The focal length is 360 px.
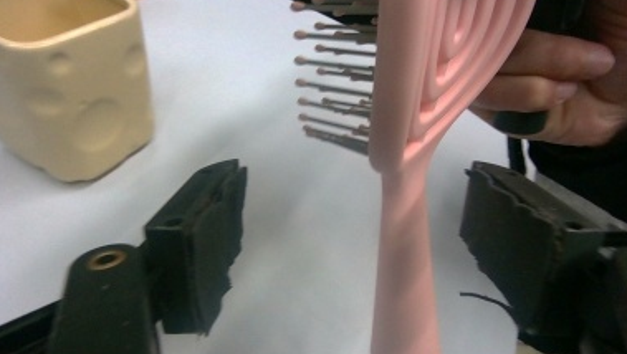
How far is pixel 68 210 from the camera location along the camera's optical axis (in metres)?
0.243

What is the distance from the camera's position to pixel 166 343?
205 mm

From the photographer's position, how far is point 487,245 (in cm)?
8.9

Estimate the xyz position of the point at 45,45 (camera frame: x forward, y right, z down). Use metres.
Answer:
(0.179, -0.133, -0.065)

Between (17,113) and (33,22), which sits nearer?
(17,113)

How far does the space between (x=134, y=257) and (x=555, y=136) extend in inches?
7.50

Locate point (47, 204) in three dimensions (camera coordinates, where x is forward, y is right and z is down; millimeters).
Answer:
(243, -179, 18)

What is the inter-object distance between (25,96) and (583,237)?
249mm

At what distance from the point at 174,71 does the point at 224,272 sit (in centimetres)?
32.8

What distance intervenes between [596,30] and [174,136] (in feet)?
0.939

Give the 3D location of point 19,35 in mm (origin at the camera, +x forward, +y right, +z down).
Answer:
(235, -191, -92)

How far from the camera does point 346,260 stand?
265 millimetres

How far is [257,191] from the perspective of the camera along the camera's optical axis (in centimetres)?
28.8

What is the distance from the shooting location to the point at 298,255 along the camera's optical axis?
0.259 metres

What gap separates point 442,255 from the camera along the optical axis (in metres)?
0.283

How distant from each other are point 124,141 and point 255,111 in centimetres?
12.5

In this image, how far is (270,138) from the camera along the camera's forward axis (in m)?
0.330

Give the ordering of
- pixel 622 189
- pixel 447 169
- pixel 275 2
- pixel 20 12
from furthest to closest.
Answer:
pixel 275 2 > pixel 447 169 > pixel 20 12 > pixel 622 189

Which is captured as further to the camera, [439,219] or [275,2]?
[275,2]

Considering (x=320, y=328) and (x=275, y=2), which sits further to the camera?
(x=275, y=2)

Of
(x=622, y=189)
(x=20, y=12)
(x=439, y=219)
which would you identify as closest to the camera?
(x=622, y=189)

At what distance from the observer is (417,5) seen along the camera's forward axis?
0.229ft

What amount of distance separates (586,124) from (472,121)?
0.248m
